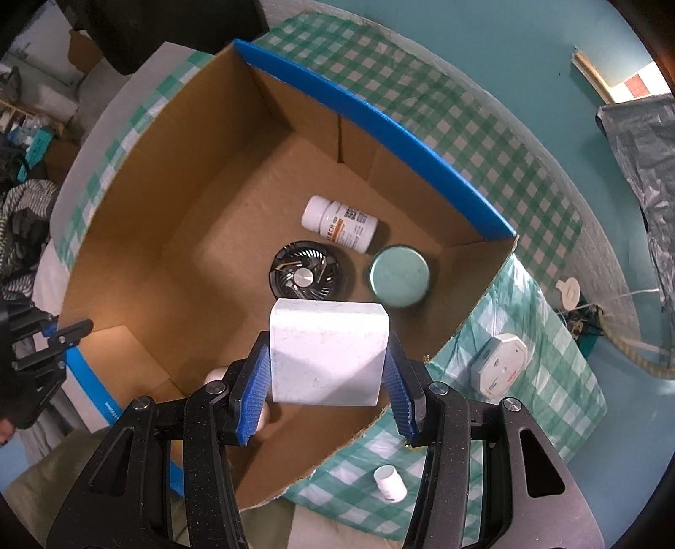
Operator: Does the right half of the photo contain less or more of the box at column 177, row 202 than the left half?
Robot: Less.
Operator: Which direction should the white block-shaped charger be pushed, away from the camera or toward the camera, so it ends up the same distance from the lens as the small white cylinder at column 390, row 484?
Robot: Away from the camera.
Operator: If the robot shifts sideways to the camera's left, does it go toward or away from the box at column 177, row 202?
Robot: Toward.
